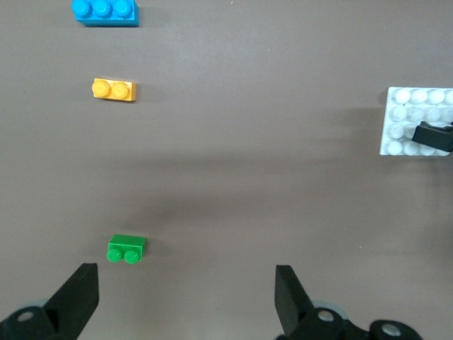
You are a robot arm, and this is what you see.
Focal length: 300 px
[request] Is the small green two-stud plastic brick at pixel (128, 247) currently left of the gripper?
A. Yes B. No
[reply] A.
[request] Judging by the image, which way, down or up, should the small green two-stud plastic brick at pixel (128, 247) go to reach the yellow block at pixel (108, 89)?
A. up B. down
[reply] A.
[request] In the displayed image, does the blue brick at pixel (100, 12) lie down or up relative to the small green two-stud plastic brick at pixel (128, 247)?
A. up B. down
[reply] A.
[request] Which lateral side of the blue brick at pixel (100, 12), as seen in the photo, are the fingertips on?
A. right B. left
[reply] A.
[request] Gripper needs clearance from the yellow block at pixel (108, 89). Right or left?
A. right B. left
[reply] A.
